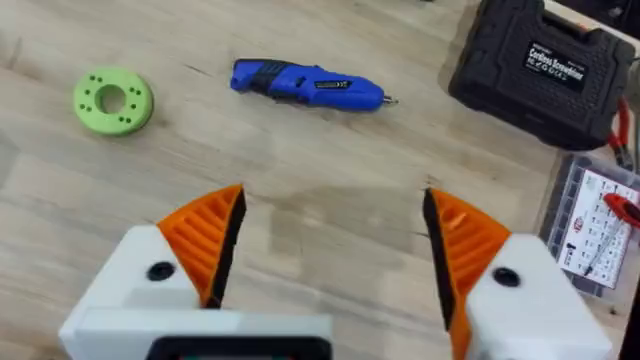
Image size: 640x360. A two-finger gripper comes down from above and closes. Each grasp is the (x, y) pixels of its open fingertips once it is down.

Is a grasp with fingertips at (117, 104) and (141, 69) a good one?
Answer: Yes

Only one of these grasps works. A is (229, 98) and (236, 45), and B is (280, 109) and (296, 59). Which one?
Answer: B

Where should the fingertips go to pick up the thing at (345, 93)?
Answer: [[303, 113], [313, 61]]

